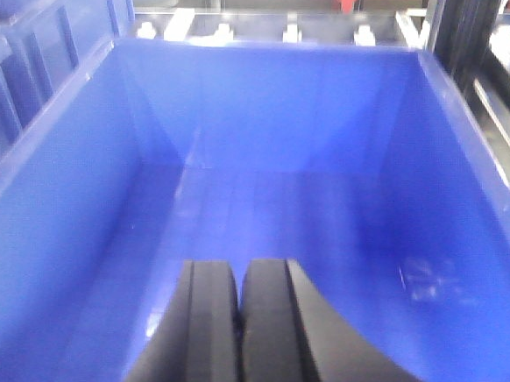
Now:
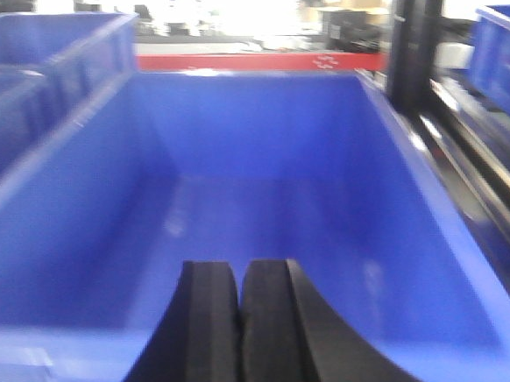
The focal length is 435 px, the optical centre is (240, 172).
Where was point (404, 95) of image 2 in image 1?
[452, 51]
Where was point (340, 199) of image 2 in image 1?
[376, 203]
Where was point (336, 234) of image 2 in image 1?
[373, 256]
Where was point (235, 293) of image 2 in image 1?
on the gripper
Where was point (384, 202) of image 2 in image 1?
[449, 251]
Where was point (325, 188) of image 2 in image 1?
[357, 186]
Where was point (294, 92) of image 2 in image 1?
[327, 68]
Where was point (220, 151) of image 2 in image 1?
[230, 136]
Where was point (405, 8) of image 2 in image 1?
out of view
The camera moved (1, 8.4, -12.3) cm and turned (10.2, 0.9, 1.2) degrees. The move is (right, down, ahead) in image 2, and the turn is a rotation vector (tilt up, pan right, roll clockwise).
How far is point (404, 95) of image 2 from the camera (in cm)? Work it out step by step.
Match in image 1: (452, 51)
Lens distortion: small
Corrected for the turn = (452, 51) rotated by (-10.2, -0.9, -1.2) degrees = (435, 128)
Parallax in y = 128 − 95 = 33 px
Pixels from centre = 128 − 172 = -44 px
Depth = (focal length × move down − pixels from centre × move ahead) / parallax = (435 × 8.4 − (-44) × (-12.3)) / 33 = (3654 − 541.2) / 33 = 3112.8 / 33 = 94.3 cm
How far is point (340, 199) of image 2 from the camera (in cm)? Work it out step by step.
Match in image 1: (376, 203)
Lens distortion: small
Corrected for the turn = (376, 203) rotated by (-10.2, -0.9, -1.2) degrees = (374, 279)
Parallax in y = 279 − 199 = 80 px
Pixels from centre = 279 − 172 = 107 px
Depth = (focal length × move down − pixels from centre × move ahead) / parallax = (435 × 8.4 − 107 × (-12.3)) / 80 = (3654 − (-1316.1)) / 80 = 4970.1 / 80 = 62.1 cm
